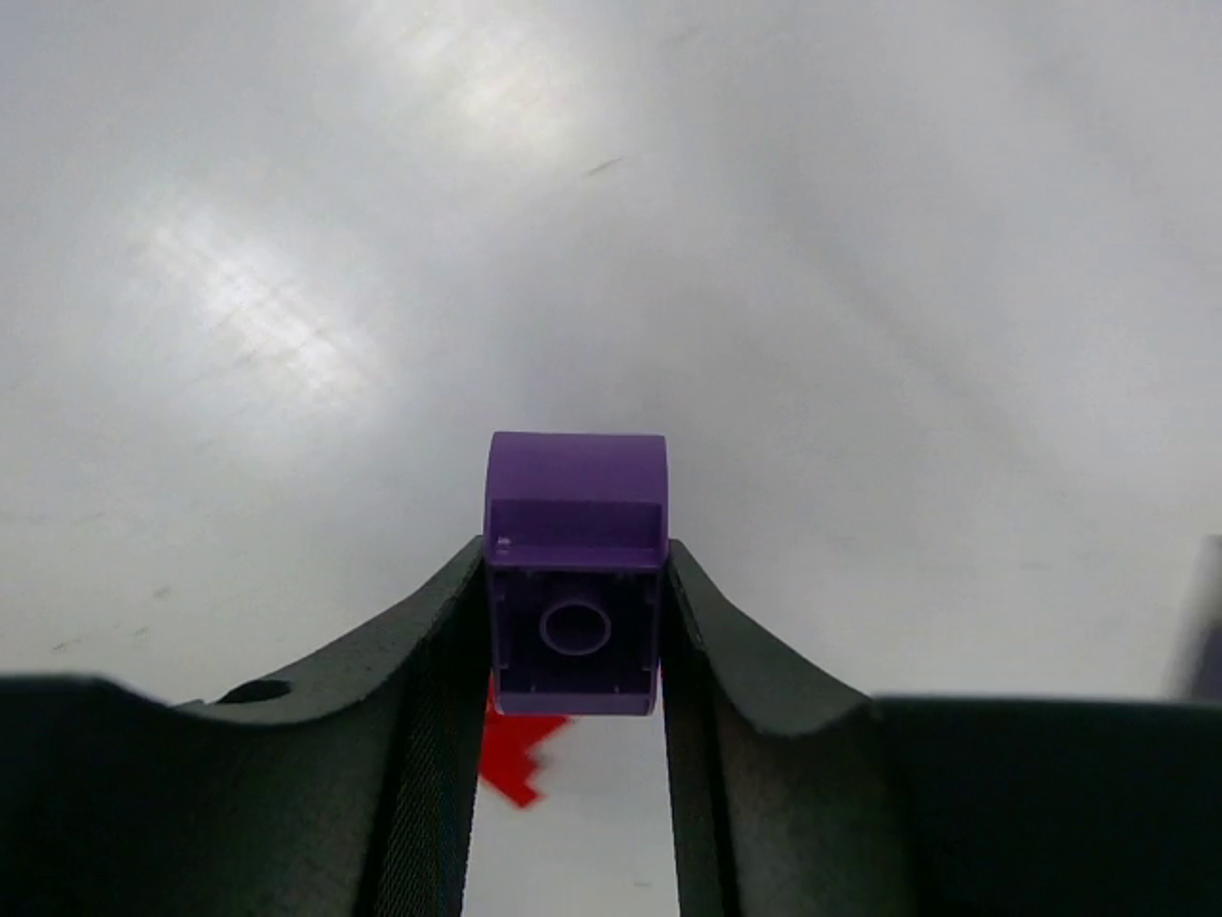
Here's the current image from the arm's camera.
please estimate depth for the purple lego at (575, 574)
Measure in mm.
I'd say 128 millimetres.

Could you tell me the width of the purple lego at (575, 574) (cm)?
I'd say 3 centimetres.

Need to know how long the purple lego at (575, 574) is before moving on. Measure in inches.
around 2 inches

